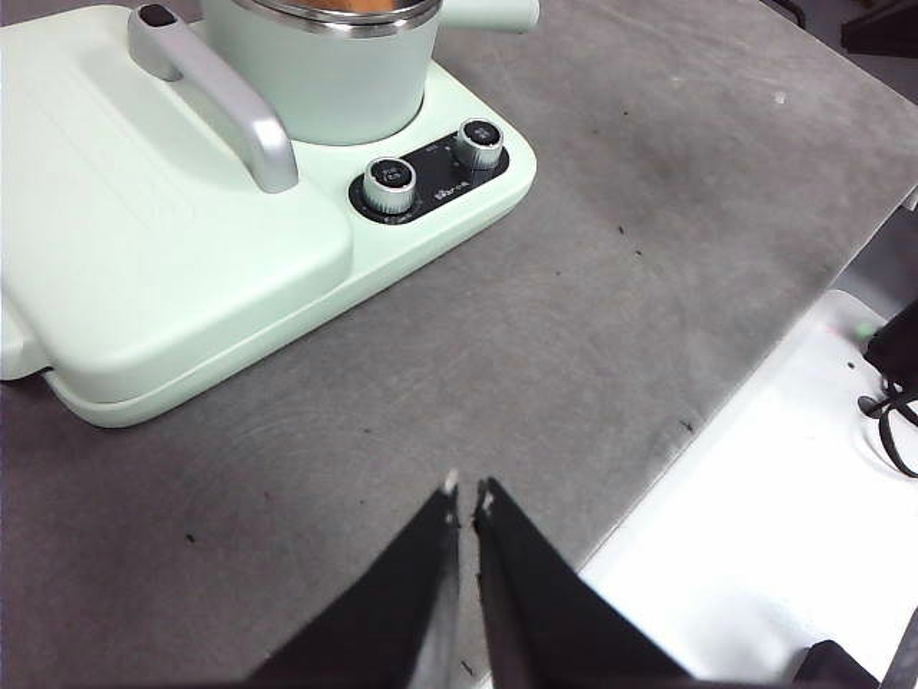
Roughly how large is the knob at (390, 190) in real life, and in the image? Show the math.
Physical span ≈ 3.8 cm
Endpoints: (390, 158), (390, 214)
Span in pixels = 214 − 158 = 56 px
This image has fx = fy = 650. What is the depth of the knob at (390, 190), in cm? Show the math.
Depth = focal length × physical span ÷ span in pixels = 650 × 3.8 ÷ 56 = 44.1 cm
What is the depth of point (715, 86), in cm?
71.0
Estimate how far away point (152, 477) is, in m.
0.354
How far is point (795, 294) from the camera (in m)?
0.551
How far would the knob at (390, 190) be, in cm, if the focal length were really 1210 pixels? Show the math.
Depth = focal length × physical span ÷ span in pixels = 1210 × 3.8 ÷ 56 = 82.1 cm
